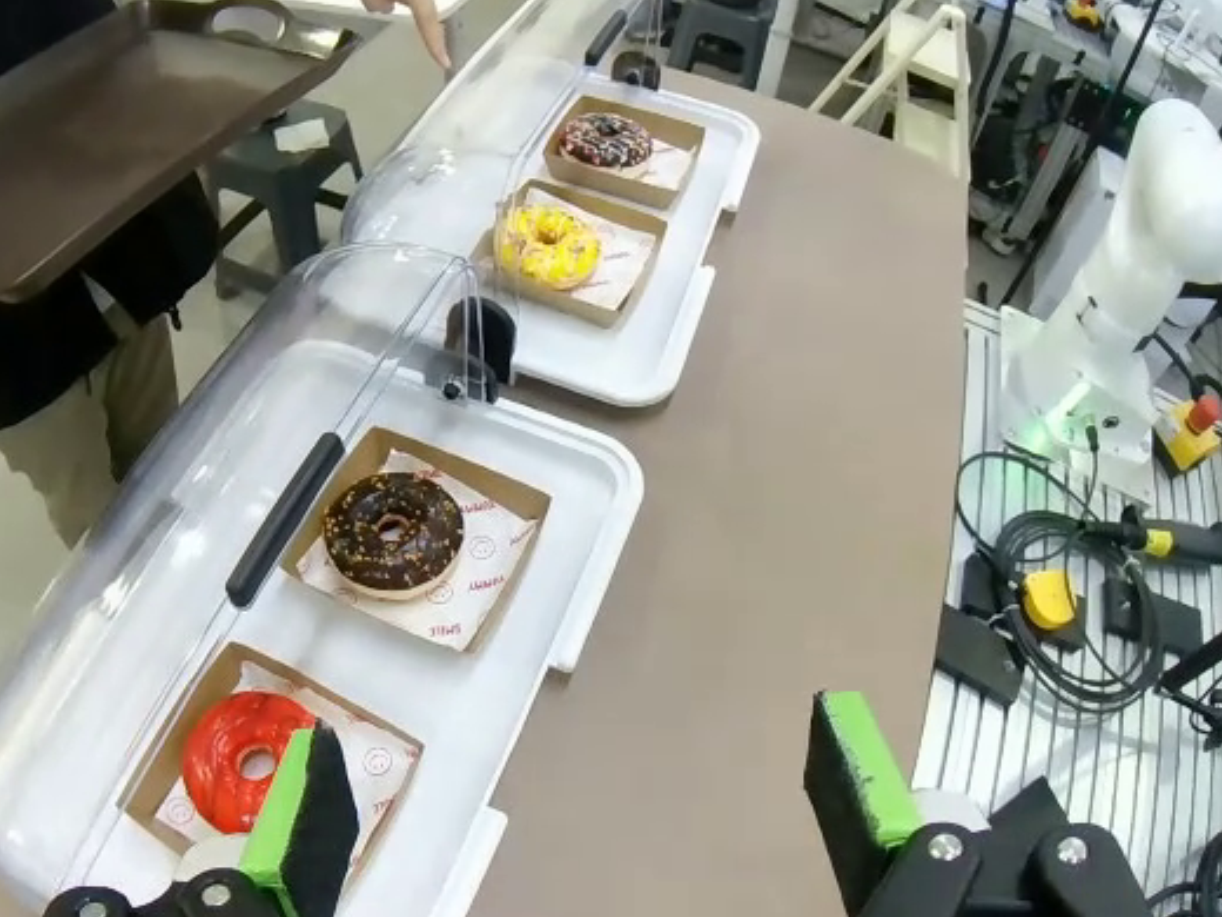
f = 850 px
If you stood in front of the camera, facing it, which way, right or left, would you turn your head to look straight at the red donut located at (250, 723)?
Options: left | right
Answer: right
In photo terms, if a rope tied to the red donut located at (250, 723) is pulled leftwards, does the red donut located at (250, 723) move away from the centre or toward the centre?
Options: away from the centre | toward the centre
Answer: away from the centre
